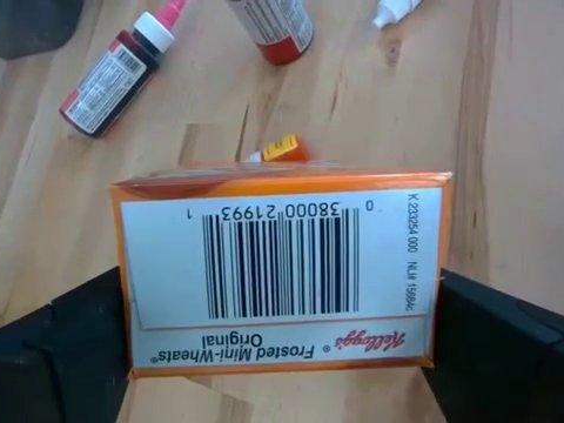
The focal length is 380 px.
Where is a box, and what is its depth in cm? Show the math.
Location: (281, 256)
Opposite edges: (121, 272), (442, 260)
Span in pixels = √((442 − 121)² + (272 − 260)²) = 321 px
Actual span ≈ 6.7 cm
Depth = focal length × actual span / span in pixels = 380 × 6.7 / 321 = 7.9 cm
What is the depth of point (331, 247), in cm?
7.8
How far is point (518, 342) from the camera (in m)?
0.063
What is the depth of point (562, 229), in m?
0.158
